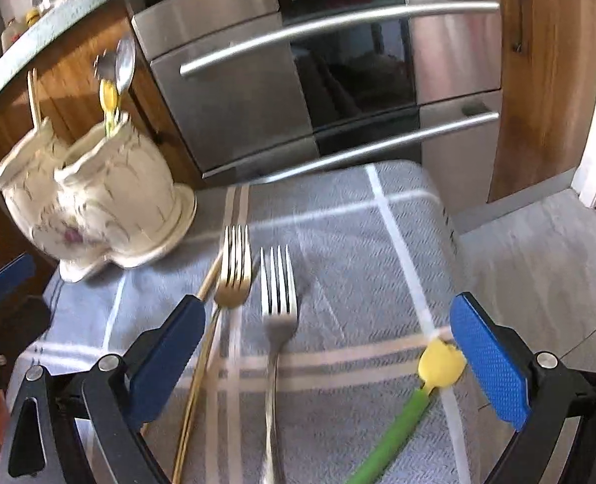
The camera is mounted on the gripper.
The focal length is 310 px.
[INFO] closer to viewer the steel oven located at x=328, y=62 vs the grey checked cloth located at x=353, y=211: The grey checked cloth.
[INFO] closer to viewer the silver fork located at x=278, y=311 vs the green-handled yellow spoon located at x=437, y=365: The green-handled yellow spoon.
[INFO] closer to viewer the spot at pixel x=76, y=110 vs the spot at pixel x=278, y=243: The spot at pixel x=278, y=243.
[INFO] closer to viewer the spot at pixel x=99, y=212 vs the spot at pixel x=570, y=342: The spot at pixel x=99, y=212.
